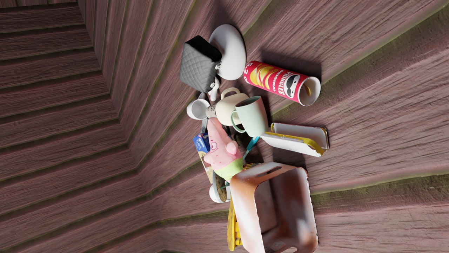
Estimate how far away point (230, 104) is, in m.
0.986
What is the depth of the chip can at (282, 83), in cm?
82.3
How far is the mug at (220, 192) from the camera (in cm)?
129.0
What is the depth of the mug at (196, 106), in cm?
129.3
